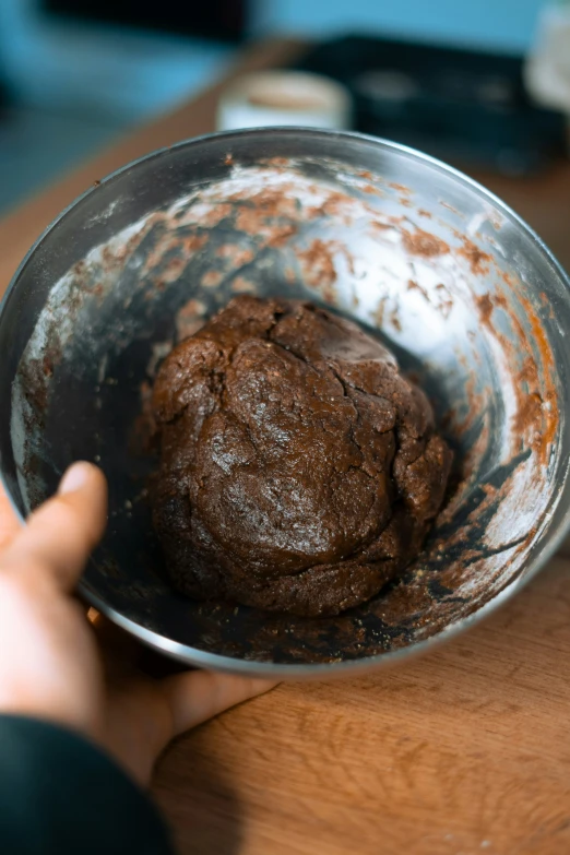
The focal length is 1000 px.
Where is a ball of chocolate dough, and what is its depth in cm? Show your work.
Location: (291, 460)
Edges: (249, 296), (330, 613)
Apparent span = sqrt((330 - 249)^2 + (613 - 296)^2) = 327 px
Real span ≈ 13.5 cm
Distance from the camera = focal length * real span / apparent span = 1000 * 13.5 / 327 = 41.3 cm
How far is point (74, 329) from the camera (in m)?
0.412
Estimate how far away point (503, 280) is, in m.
0.416
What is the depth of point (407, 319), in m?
0.463
